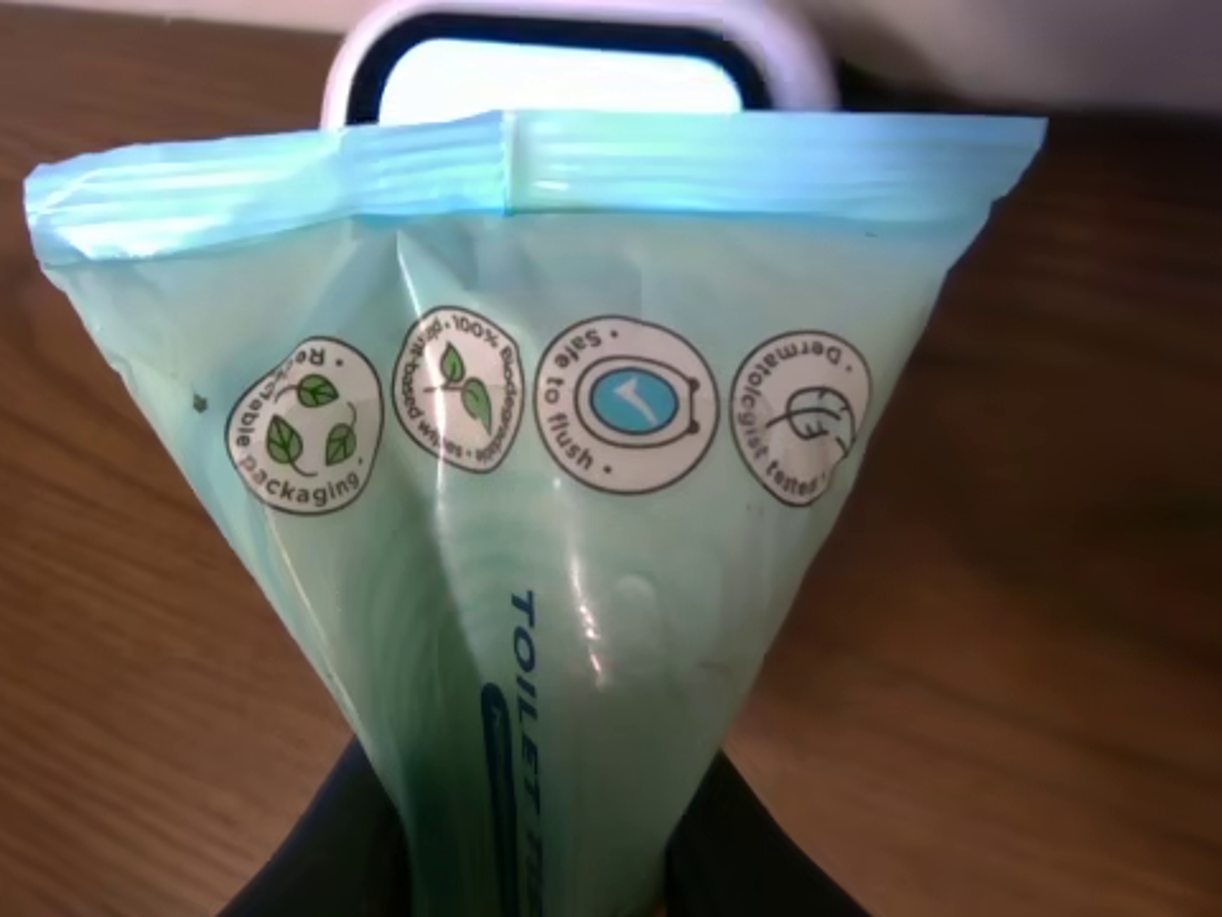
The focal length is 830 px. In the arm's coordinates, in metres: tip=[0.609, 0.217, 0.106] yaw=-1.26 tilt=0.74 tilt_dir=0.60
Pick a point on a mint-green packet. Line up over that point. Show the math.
Mint-green packet: at (505, 342)
Spot straight below the gripper: (625, 722)
Gap right in the image: about 0.009 m (measured in the arm's xy plane; from this camera angle, the point appears left of the landing spot)
Gap up in the image: about 0.037 m
Image right, in the arm's axes = (cos(yaw), sin(yaw)) = (cos(-1.26), sin(-1.26)) = (0.306, -0.952)
Image up, in the arm's axes = (-sin(yaw), cos(yaw)) = (0.952, 0.306)
Move = gap right * image right + gap up * image up = 0.009 * (0.306, -0.952) + 0.037 * (0.952, 0.306) = (0.038, 0.003) m
Target = tip + move = (0.609, 0.217) + (0.038, 0.003) = (0.647, 0.220) m
Distance to move = sqrt(0.038^2 + 0.003^2) = 0.038 m
Lined up before moving (within 0.02 m)? 0.038 >= 0.02, so no
